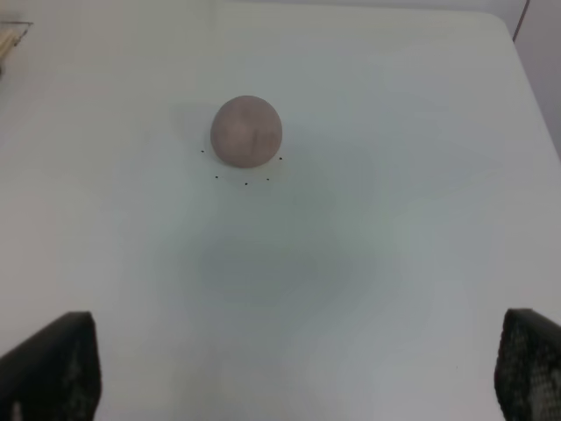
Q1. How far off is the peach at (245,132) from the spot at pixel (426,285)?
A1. Around 7.9 inches

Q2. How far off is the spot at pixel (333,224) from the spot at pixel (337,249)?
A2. Around 1.1 inches

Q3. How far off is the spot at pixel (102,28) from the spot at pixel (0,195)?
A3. Around 10.9 inches

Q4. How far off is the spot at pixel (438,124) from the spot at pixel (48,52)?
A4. Around 17.5 inches

